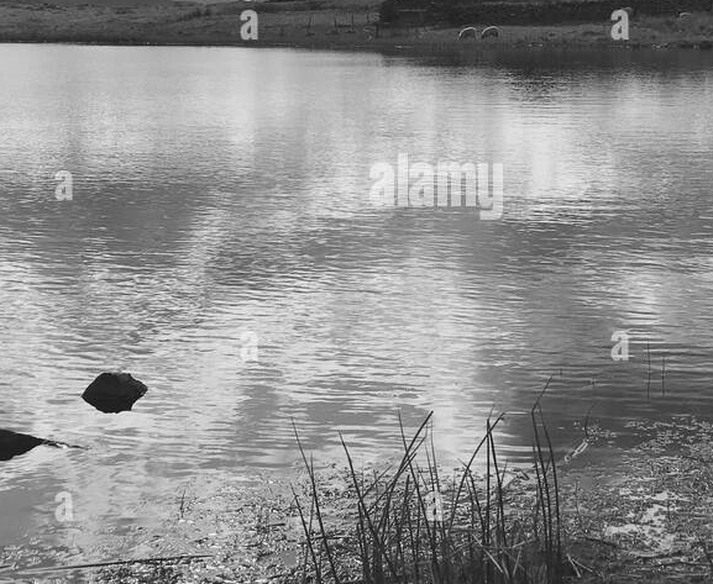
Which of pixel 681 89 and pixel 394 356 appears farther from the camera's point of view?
pixel 681 89

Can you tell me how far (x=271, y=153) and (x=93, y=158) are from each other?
4009 mm

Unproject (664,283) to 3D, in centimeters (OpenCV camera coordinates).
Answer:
(380, -11, 1530)

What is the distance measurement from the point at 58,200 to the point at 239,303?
8.92m

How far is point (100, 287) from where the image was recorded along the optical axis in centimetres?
1571

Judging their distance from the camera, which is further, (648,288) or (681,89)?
(681,89)

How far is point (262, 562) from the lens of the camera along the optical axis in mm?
7625

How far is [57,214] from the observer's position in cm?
2109

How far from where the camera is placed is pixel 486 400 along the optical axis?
1092 centimetres

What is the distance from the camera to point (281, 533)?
318 inches

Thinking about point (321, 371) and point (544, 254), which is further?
point (544, 254)

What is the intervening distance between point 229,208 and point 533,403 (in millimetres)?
11631

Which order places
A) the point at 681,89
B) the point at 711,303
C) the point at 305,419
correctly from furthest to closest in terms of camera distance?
the point at 681,89 > the point at 711,303 > the point at 305,419

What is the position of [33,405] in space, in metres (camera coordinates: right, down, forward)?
(-2.74, 0.96, 10.96)

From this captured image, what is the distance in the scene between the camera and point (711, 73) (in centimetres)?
5930

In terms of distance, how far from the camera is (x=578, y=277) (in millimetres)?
15833

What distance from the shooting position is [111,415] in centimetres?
1061

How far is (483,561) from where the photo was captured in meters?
5.74

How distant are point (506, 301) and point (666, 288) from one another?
206 centimetres

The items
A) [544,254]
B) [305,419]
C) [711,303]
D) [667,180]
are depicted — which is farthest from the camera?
[667,180]

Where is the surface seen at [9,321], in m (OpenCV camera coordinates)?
(-3.76, 0.31, 13.95)

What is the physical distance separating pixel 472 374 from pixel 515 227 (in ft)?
26.5

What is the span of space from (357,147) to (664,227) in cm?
1251
